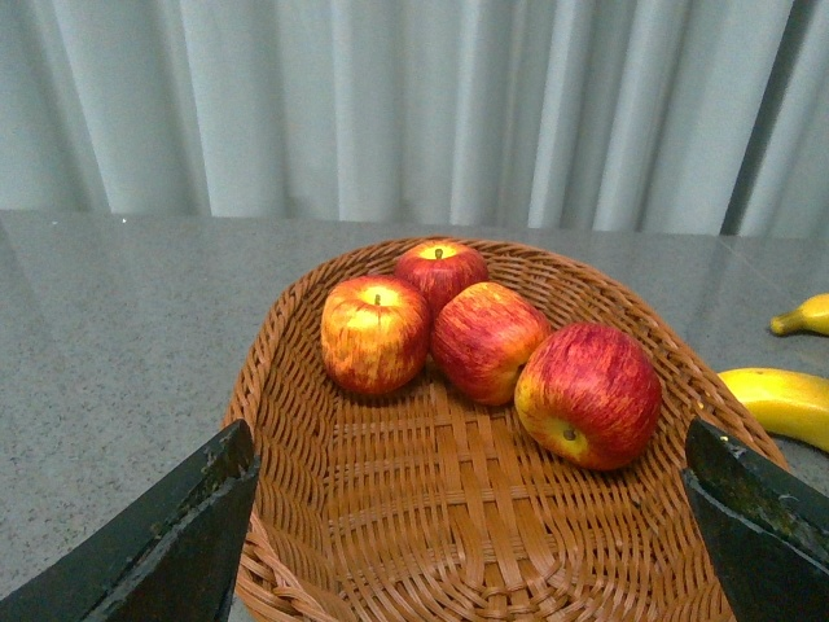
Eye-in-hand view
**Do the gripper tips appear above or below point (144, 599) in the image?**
Above

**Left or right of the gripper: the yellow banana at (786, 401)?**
Right

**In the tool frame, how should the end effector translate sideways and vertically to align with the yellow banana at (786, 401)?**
Right by 225 mm; down by 136 mm

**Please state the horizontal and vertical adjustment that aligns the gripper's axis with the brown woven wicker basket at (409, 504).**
Left by 11 mm; down by 137 mm

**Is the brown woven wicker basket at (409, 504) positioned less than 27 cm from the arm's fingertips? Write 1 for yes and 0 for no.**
1

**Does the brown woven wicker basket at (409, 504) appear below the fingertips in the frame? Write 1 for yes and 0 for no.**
1

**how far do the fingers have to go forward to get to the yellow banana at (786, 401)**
Roughly 175 mm

